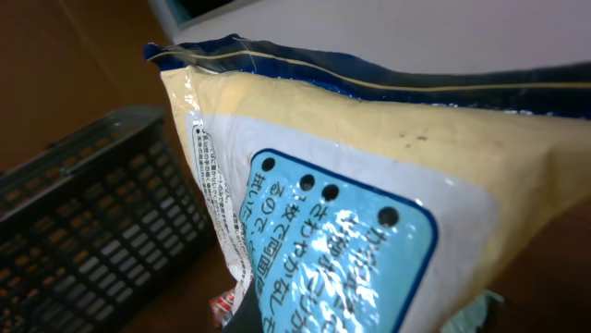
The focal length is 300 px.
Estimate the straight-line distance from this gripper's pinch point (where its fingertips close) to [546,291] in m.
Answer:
0.39

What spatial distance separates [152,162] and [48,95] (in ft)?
1.72

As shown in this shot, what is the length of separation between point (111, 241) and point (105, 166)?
0.12m

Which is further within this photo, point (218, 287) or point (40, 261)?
point (218, 287)

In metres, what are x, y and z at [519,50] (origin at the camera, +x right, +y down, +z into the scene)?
(0.319, -0.161, 0.417)

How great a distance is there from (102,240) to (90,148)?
276 mm

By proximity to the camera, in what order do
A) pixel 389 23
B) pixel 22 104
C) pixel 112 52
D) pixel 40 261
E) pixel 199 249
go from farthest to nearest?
pixel 112 52, pixel 22 104, pixel 199 249, pixel 389 23, pixel 40 261

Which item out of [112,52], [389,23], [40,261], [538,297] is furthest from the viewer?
[112,52]

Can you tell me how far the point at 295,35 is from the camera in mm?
647

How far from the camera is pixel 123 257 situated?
18.94 inches

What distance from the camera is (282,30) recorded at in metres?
0.66

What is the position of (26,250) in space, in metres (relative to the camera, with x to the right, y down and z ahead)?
(-0.347, 0.111, 0.387)

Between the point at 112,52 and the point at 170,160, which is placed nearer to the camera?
the point at 170,160

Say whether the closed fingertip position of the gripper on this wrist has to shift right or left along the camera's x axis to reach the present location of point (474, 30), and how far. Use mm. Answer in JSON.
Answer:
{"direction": "right", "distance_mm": 268}

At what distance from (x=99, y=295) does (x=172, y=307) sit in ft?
0.37

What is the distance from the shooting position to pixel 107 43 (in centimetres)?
83.2

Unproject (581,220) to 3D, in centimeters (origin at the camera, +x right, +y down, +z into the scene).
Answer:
(37.4, 7.2, 38.5)

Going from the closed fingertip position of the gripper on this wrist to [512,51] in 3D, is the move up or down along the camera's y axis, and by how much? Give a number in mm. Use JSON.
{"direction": "up", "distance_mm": 197}

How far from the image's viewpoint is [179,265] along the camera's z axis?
22.15 inches

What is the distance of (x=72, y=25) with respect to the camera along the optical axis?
77.3 centimetres

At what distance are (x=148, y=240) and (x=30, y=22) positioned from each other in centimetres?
64.7

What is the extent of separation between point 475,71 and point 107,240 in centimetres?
63.0

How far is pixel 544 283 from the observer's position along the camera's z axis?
13.48 inches

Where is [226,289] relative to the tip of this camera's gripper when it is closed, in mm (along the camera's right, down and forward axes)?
(-110, 174, 405)

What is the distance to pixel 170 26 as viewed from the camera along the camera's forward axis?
0.94 m

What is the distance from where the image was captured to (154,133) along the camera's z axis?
47.0 centimetres
